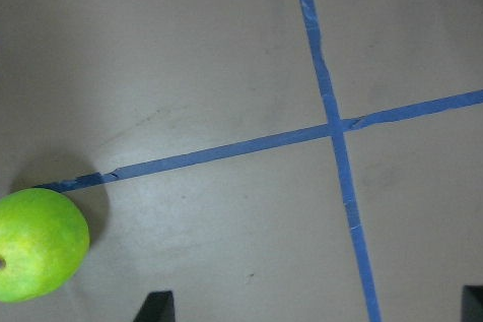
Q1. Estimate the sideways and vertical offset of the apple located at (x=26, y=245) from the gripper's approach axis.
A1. left by 0.188m, down by 0.041m

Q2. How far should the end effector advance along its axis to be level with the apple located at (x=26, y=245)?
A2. 0.163m

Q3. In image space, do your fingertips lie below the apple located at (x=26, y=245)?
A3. yes

